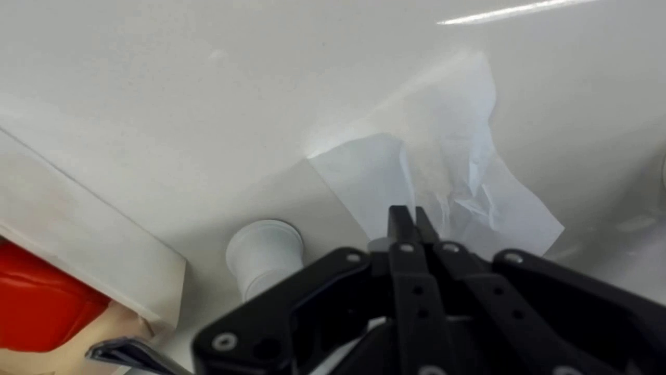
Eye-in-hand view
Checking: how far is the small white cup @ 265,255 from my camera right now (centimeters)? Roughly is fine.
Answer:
About 22 cm from the camera.
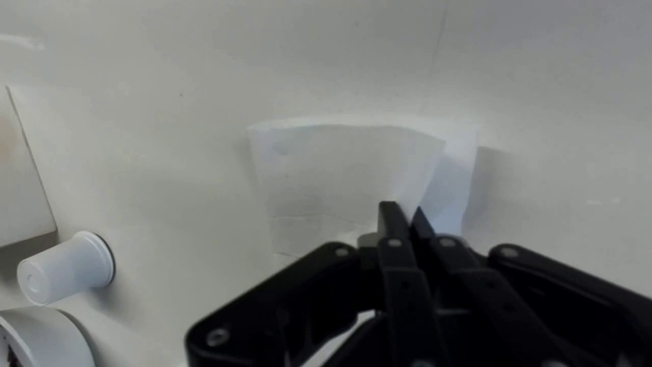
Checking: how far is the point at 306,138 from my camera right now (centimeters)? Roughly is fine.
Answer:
About 21 cm from the camera.
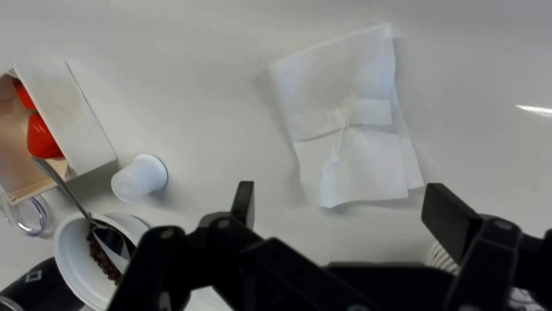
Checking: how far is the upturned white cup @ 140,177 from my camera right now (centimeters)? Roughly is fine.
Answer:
About 36 cm from the camera.
